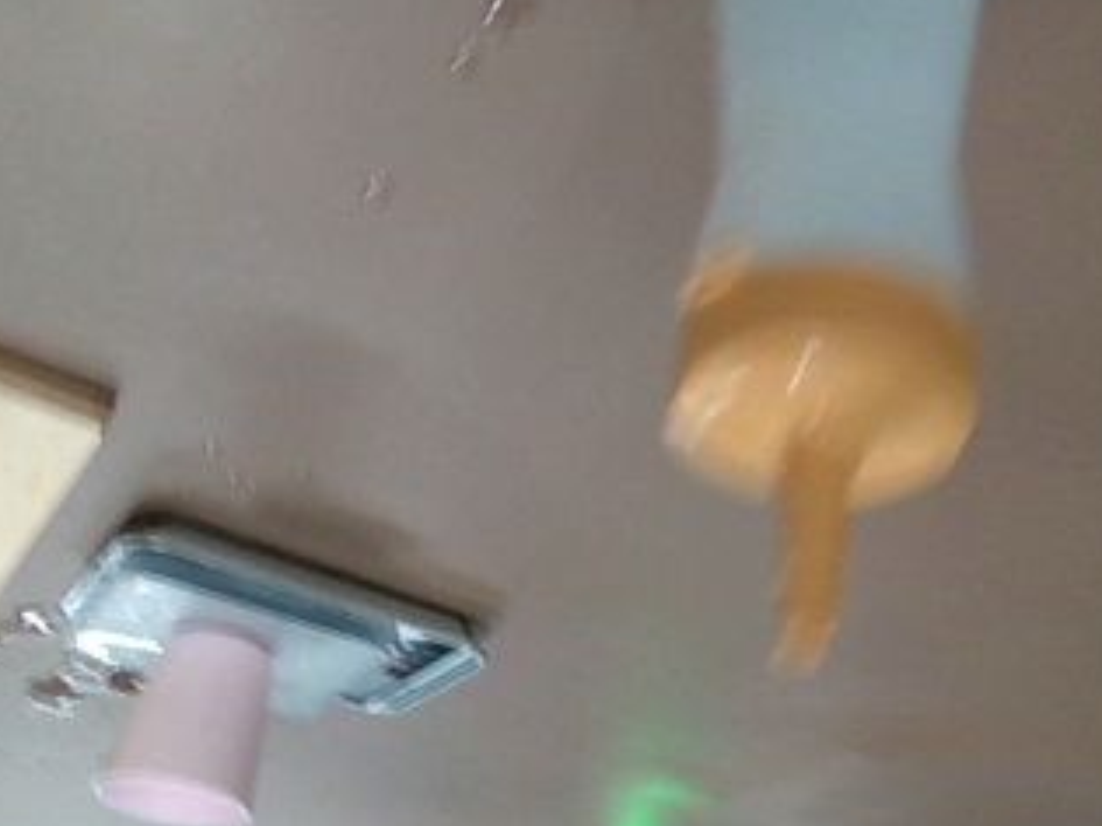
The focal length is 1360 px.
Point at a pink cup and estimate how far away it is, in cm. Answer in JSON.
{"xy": [187, 761], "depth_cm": 64.8}
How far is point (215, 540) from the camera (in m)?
0.681
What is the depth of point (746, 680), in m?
0.802
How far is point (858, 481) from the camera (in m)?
0.230
